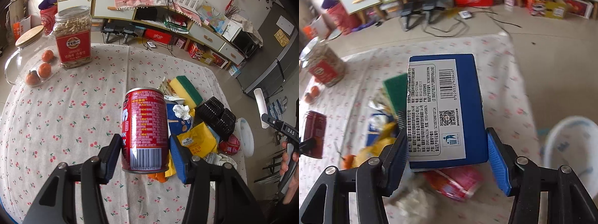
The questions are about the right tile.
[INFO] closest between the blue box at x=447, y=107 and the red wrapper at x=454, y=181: The blue box.
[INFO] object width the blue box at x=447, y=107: 5.5 cm.
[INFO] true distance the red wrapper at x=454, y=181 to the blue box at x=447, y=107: 14.5 cm.
